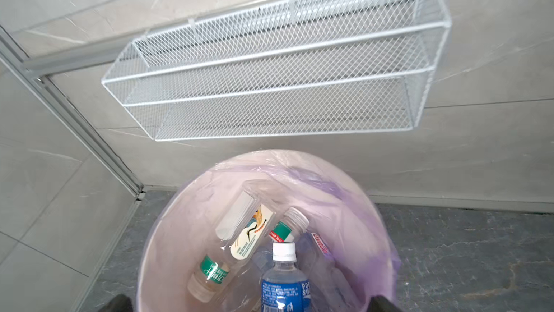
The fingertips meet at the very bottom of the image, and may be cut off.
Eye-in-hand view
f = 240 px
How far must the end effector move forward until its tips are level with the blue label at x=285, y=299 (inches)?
approx. 5.0 inches
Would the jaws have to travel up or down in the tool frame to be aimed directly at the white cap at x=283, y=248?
down
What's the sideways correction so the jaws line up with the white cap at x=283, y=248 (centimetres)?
4.5 centimetres to the right
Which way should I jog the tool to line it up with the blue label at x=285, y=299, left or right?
right
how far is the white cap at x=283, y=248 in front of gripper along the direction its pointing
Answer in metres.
approx. 0.175 metres
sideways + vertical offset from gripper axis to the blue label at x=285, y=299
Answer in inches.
1.7 inches to the right; 6.8 inches down
